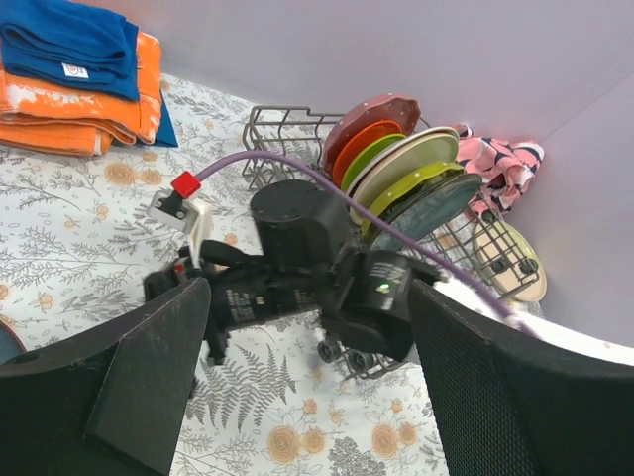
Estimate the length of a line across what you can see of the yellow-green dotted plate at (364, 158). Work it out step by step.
Real span ≈ 11.2 cm
Edges: (342, 181), (394, 134)
Span in pixels = sqrt((394 - 342)^2 + (181 - 134)^2) = 70 px
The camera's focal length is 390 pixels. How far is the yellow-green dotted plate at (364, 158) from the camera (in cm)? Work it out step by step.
Depth = focal length * real span / span in pixels = 390 * 11.2 / 70 = 62.4 cm
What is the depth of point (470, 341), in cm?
9.1
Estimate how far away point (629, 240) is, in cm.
76.0
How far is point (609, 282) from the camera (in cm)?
77.7
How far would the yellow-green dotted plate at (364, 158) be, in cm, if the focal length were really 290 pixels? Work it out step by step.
Depth = focal length * real span / span in pixels = 290 * 11.2 / 70 = 46.4 cm
